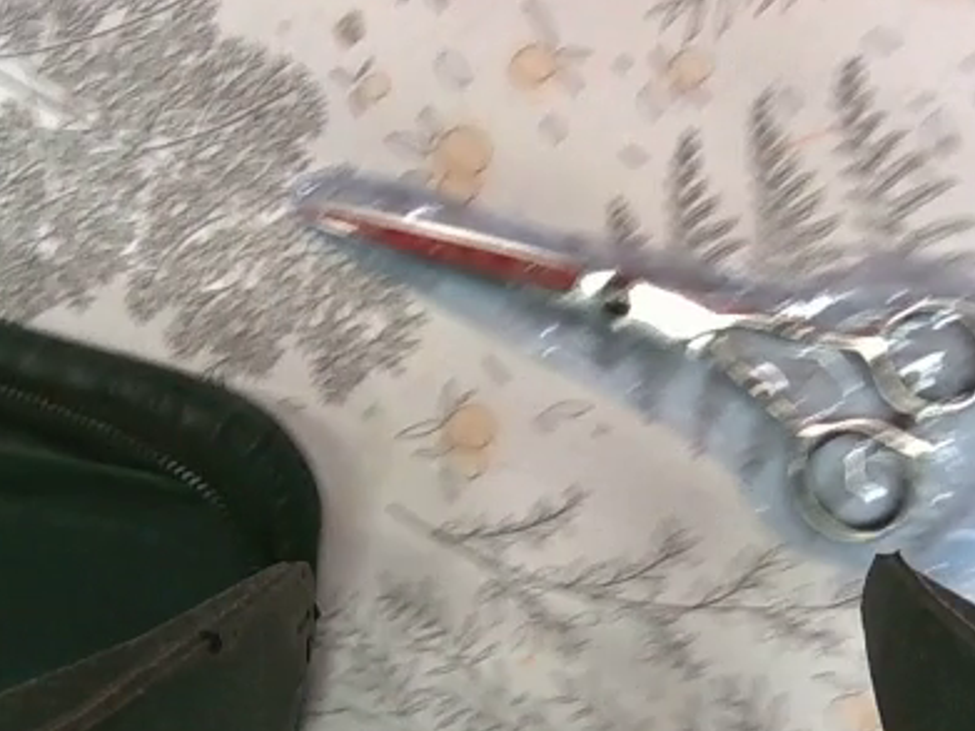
If someone who confuses left with right were asked to point at the object on the right here, which would they point at, the black pouch at (56, 629) or the sleeved scissors at (637, 305)? Answer: The black pouch.
Would the black pouch at (56, 629) be on the left or right hand side of a person looking over the camera's shoulder? Answer: Left.
